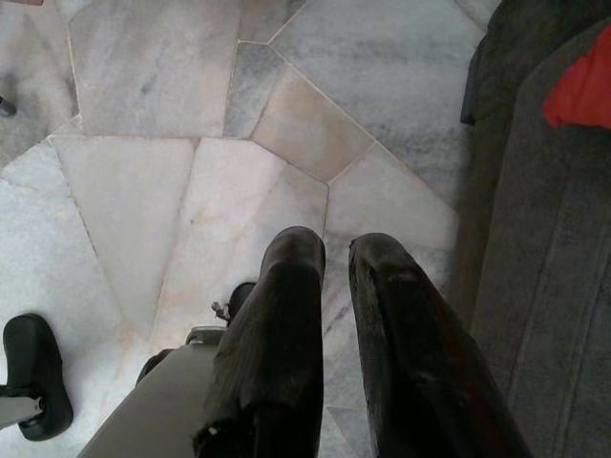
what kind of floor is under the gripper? It's a floor of irregularly shaped, polished stone slabs that look like marble.
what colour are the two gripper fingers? The gripper fingers are black.
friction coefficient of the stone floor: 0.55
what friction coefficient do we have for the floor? The floor's friction coefficient is given as 0.55.
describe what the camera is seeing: Two dark gripper fingers point out over a pale, irregular stone floor, with a dark grey fabric-like surface and a bit of red on the right and black caster-like wheels at the lower left.
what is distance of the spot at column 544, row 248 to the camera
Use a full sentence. From the lens, the spot at column 544, row 248 is about 33.2 cm away.
